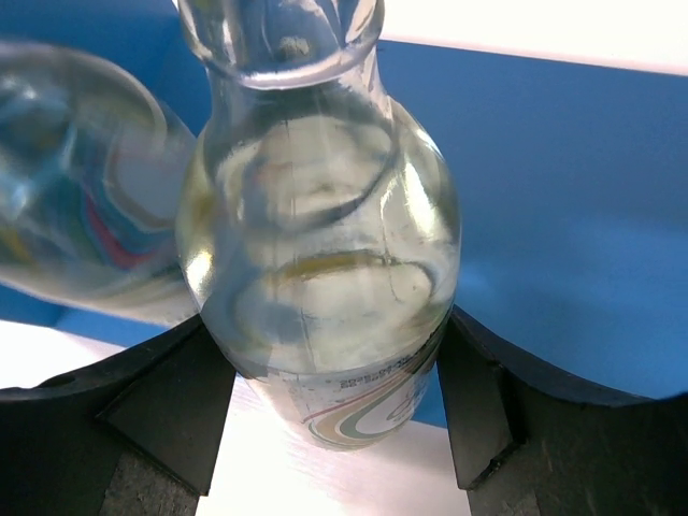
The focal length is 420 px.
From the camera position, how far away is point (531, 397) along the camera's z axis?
2.66 inches

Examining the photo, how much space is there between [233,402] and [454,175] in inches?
6.11

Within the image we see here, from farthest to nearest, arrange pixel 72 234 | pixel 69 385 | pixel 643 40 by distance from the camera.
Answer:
pixel 643 40, pixel 72 234, pixel 69 385

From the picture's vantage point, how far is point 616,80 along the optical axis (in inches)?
8.76

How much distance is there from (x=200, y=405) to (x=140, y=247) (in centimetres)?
4.4

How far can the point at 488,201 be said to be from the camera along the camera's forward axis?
209mm

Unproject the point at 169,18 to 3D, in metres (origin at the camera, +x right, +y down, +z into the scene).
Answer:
(-0.113, -0.146, 0.257)

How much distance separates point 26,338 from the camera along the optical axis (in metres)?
0.217

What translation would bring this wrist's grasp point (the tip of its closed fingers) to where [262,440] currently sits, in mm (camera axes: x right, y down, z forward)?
(-36, 67, 45)

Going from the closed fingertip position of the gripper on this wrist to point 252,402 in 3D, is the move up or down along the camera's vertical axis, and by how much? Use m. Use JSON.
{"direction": "down", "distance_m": 0.051}

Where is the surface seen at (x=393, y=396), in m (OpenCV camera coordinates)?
(0.011, 0.038, 0.115)

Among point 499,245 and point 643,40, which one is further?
point 643,40

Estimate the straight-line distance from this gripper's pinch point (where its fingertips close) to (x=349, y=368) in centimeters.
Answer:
5.9

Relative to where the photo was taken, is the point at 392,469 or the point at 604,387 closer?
the point at 604,387

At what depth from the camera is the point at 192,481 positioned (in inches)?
4.09

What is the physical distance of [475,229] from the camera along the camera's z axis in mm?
206

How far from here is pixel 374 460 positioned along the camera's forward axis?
187 millimetres

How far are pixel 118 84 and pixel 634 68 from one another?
25.3 cm

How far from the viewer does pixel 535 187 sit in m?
0.209

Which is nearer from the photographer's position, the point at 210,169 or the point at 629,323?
the point at 210,169

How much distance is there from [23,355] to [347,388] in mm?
206

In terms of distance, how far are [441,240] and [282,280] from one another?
36 mm

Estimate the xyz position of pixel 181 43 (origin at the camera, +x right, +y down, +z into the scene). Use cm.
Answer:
(-10.5, -12.9, 25.5)

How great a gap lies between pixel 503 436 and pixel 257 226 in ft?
0.205

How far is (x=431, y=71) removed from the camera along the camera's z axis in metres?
0.234

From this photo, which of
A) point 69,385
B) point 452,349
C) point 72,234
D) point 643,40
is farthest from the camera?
point 643,40

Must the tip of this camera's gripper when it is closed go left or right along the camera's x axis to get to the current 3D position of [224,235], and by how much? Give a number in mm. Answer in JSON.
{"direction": "left", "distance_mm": 22}
